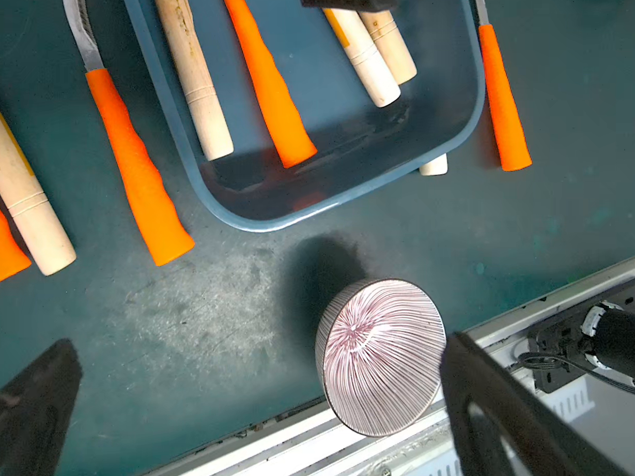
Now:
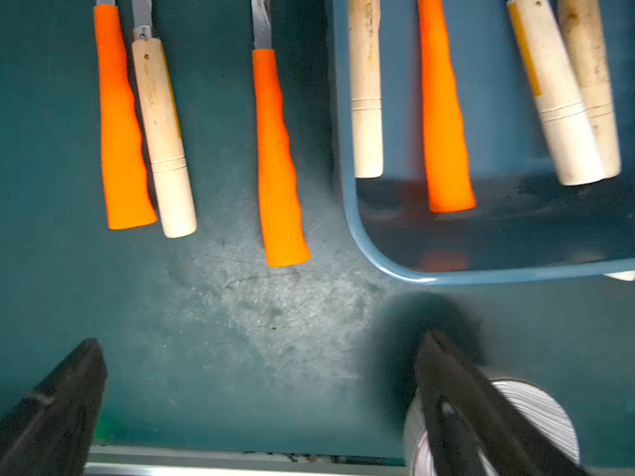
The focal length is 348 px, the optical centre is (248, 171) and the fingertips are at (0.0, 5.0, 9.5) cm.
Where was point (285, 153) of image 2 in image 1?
[144, 159]
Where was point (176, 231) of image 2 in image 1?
[54, 266]
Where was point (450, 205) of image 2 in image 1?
[297, 158]
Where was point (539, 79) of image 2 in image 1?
[345, 33]
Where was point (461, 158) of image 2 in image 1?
[295, 117]
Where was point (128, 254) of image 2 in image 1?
[11, 307]
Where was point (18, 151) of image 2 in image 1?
out of view
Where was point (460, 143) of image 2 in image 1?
[290, 104]
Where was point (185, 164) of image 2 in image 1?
[46, 199]
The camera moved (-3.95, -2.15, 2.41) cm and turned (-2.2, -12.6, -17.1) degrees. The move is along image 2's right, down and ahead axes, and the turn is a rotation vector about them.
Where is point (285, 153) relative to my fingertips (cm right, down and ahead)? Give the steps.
Match in image 1: (144, 159)
Lens distortion: small
With the camera's turn undone = (144, 159) rotated by (2.2, 12.6, 17.1) degrees = (232, 129)
Shift in x = 232 − 285 = -53 px
Pixels from centre = 232 − 248 = -16 px
Depth = (focal length × move right − pixels from centre × move ahead) ÷ shift = (348 × (-3.95) − (-16) × 2.41) ÷ (-53) = (-1374.6 − (-38.56)) ÷ (-53) = -1336.04 ÷ (-53) = 25.2 cm
Right of the camera = (x − centre x) × depth ÷ focal length = (285 − 248) × 25.2 ÷ 348 = 2.7 cm
Down from the camera = (y − centre y) × depth ÷ focal length = (153 − 171) × 25.2 ÷ 348 = -1.3 cm
From the fingertips = (right, down, depth) − fingertips = (2.7, -1.3, 25.2) − (0.0, 5.0, 9.5) = (2.7, -6.3, 15.7) cm
Would closing now pinch that exact spot? no
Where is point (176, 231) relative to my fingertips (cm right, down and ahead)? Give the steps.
Match in image 1: (54, 266)
Lens distortion: small
With the camera's turn undone = (54, 266) rotated by (2.2, 12.6, 17.1) degrees = (130, 199)
Shift in x = 130 − 176 = -46 px
Pixels from centre = 130 − 248 = -118 px
Depth = (focal length × move right − pixels from centre × move ahead) ÷ shift = (348 × (-3.95) − (-118) × 2.41) ÷ (-46) = (-1374.6 − (-284.38)) ÷ (-46) = -1090.22 ÷ (-46) = 23.7 cm
Right of the camera ≈ -4.9 cm
Down from the camera ≈ 3.9 cm
From the fingertips = (right, down, depth) − fingertips = (-4.9, 3.9, 23.7) − (0.0, 5.0, 9.5) = (-4.9, -1.1, 14.2) cm
Would closing now pinch that exact spot? no
